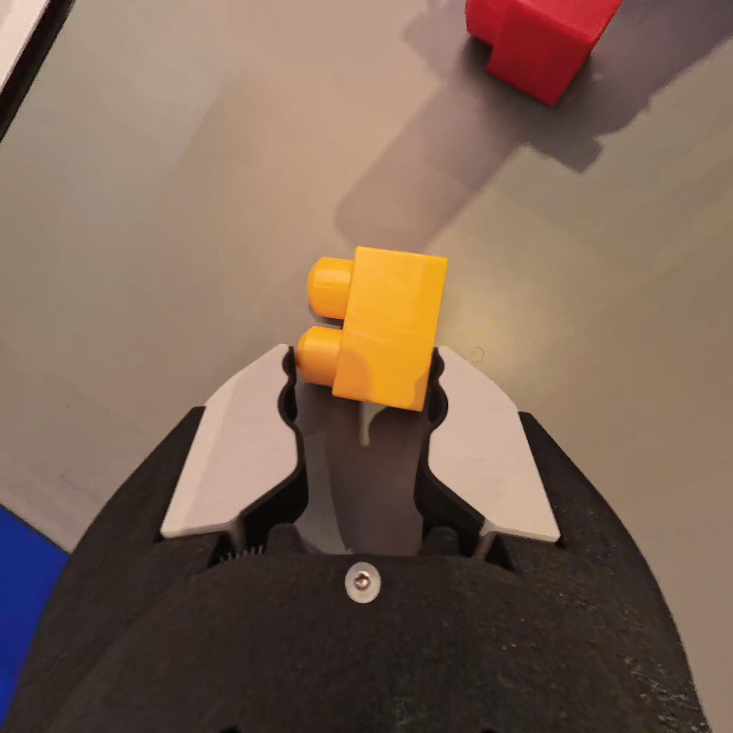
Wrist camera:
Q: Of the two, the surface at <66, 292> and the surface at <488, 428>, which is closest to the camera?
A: The surface at <488, 428>
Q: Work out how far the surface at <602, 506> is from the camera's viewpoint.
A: About 66 millimetres
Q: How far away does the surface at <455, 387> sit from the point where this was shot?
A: About 101 millimetres
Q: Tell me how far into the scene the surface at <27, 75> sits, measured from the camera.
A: About 176 millimetres
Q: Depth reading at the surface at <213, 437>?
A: About 80 millimetres
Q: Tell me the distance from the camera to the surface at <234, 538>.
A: About 62 millimetres
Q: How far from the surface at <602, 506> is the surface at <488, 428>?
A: About 29 millimetres
